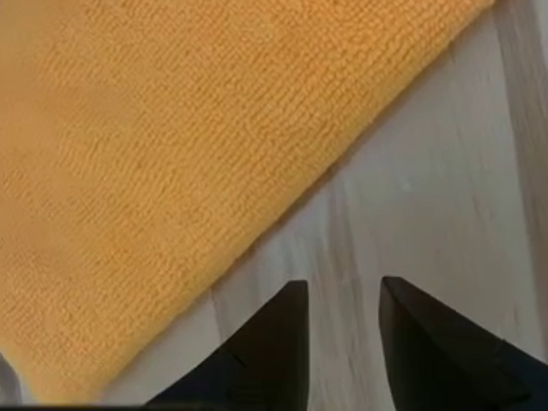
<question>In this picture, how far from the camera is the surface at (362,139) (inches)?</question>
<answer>5.3 in</answer>
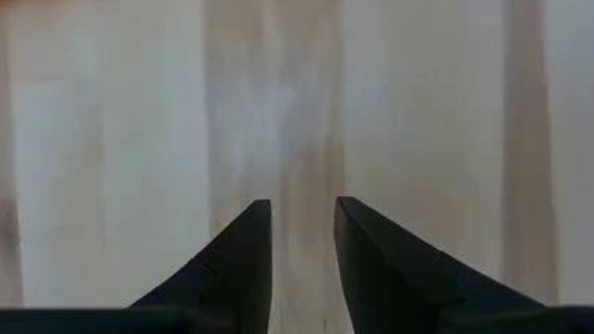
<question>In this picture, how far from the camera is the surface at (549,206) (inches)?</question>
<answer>4.9 in</answer>
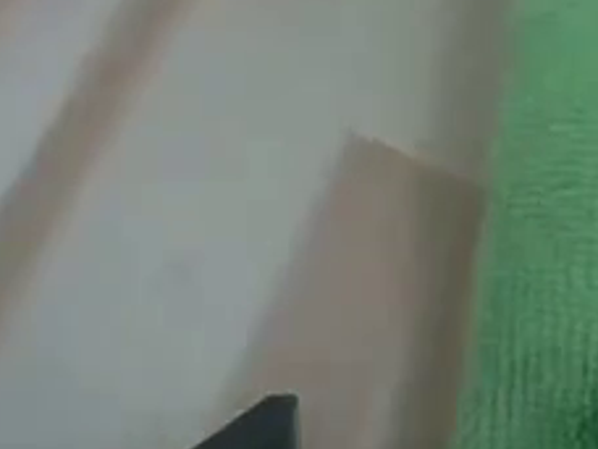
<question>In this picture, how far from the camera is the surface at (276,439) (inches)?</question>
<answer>3.5 in</answer>
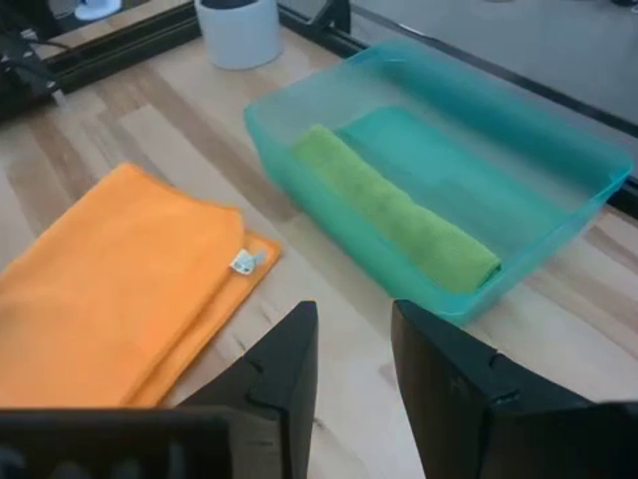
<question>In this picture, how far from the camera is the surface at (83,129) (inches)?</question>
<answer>19.5 in</answer>
